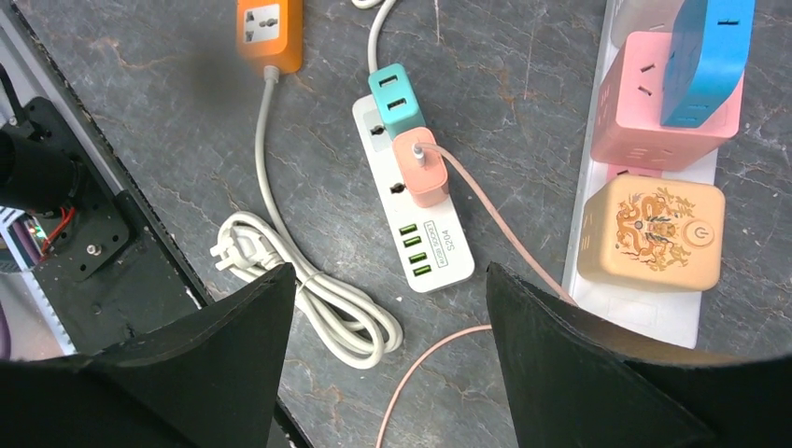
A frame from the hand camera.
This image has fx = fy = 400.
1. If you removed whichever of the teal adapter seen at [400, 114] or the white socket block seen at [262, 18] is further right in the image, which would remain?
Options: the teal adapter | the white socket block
the white socket block
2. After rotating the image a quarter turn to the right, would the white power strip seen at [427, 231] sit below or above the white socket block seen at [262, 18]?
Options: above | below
below
